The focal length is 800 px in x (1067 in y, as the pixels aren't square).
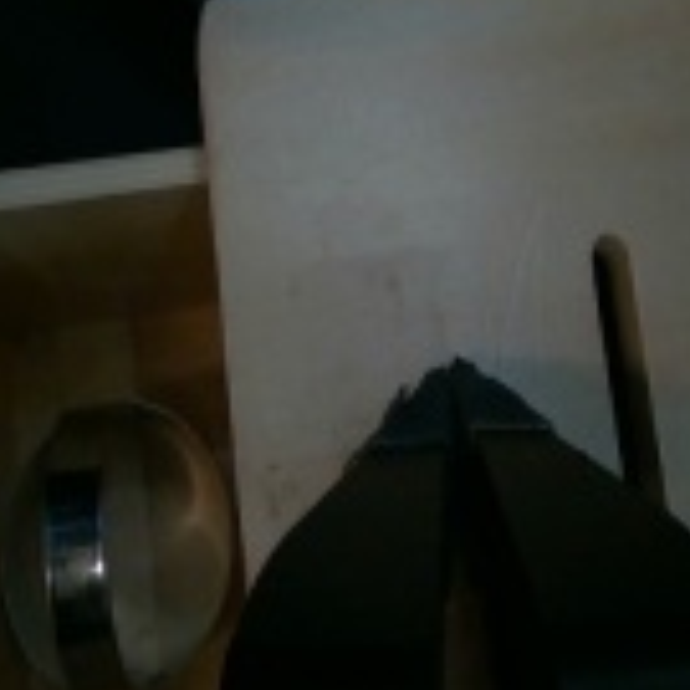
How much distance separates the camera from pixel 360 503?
0.100 metres

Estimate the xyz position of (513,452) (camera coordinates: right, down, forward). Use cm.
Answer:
(2.4, 1.1, 11.1)

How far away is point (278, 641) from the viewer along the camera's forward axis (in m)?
0.076

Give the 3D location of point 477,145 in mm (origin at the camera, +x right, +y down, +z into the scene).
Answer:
(25, -28, 148)

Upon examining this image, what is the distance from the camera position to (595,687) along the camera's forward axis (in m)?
0.070

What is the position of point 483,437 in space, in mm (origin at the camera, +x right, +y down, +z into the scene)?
(20, 10, 116)

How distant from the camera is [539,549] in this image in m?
0.087

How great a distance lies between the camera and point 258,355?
140 millimetres

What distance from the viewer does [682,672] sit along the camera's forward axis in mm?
70

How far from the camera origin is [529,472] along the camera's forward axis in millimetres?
104

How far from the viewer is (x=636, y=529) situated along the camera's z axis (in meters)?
0.088

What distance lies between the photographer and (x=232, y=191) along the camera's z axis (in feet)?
0.469
